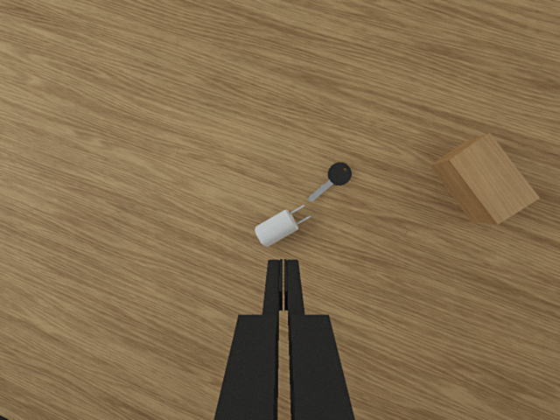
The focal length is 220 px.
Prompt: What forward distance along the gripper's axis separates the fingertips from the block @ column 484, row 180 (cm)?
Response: 5.4

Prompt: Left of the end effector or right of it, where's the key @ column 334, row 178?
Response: right

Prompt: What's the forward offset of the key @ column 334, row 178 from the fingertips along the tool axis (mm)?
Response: 94

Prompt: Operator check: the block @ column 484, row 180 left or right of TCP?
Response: right

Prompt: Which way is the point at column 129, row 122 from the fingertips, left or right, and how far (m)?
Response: left: 0.180

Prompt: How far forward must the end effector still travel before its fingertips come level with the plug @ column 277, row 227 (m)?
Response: 0.065

